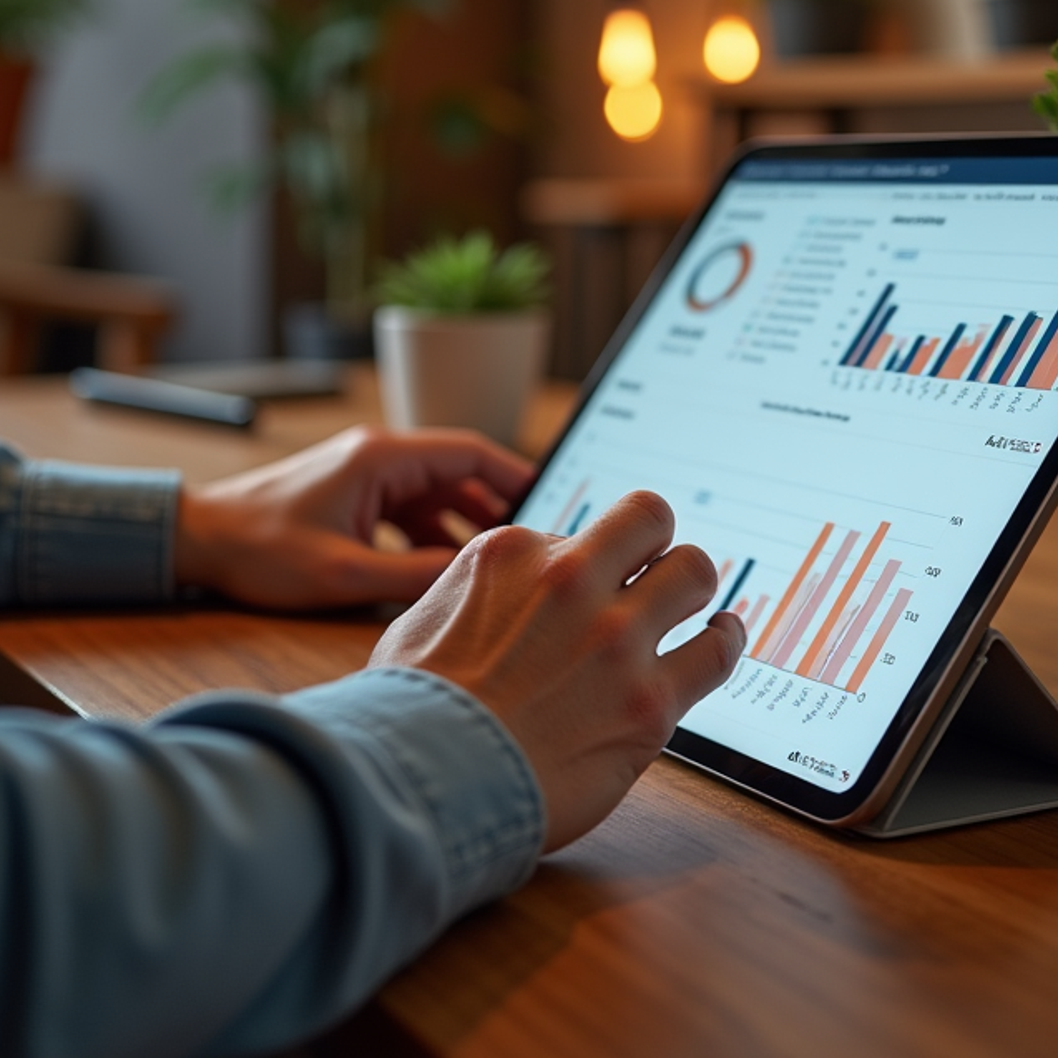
Measured from the camera, the white ceramic pot at (460, 367) is 140 cm away.
Measured from the camera, the tablet stand is 87 cm away.
Measured from the camera, the gray planter at (816, 22) is 271 cm away.
Measured from the camera, the denim cuff at (95, 535) is 107 cm away.
Measured from the camera, the tablet is 89 cm away.
Measured from the camera, the spot at (821, 409) is 92 cm away.
The range from the camera to the spot at (646, 613) is 81 cm.
